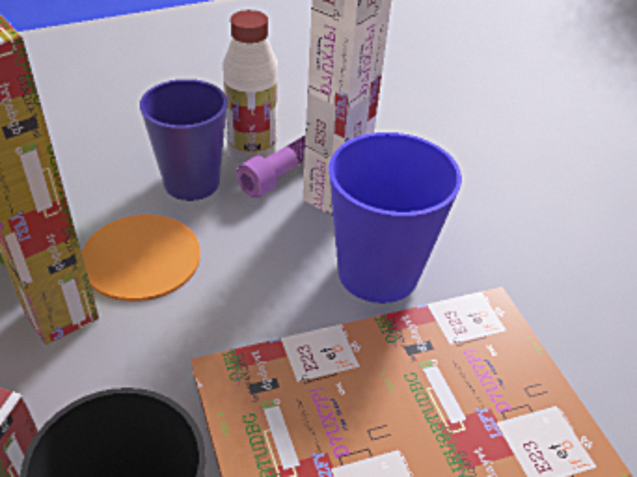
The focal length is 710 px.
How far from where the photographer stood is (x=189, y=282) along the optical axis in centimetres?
53.7

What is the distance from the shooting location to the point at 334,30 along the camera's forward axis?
0.494 meters

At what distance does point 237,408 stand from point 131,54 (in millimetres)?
476

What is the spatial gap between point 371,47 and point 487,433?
0.899ft

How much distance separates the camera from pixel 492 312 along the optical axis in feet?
1.678

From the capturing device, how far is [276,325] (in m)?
0.511

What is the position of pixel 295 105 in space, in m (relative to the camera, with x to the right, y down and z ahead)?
(-0.023, -0.132, 0.718)

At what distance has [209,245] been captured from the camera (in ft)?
1.862

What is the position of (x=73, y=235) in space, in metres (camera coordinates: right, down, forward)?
(-0.156, -0.002, 0.447)

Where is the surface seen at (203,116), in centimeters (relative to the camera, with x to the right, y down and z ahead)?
(-9.7, -10.3, 60.6)

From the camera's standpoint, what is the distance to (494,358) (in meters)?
0.481

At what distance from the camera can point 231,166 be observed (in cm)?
64.2

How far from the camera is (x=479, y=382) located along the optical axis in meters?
0.465

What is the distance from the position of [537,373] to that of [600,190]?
23.8 cm

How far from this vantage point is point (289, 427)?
433 mm
